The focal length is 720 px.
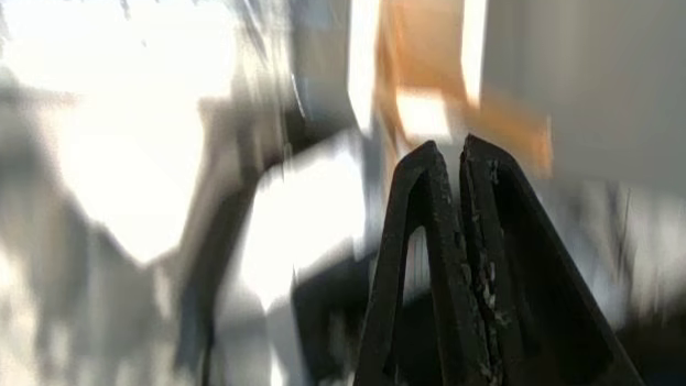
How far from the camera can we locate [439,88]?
42.3 cm

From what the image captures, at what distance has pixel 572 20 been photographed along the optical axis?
358 millimetres

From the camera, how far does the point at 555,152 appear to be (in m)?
0.377

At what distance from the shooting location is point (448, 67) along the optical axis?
420 mm

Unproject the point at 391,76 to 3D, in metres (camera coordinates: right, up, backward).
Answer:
(0.029, 0.071, -0.431)

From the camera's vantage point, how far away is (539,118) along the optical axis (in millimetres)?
388

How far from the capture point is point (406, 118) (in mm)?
438

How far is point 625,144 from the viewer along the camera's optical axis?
32.3cm

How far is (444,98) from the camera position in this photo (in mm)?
422

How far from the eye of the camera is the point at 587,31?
0.347 meters

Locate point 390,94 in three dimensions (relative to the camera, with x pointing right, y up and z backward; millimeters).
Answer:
(28, 60, -432)
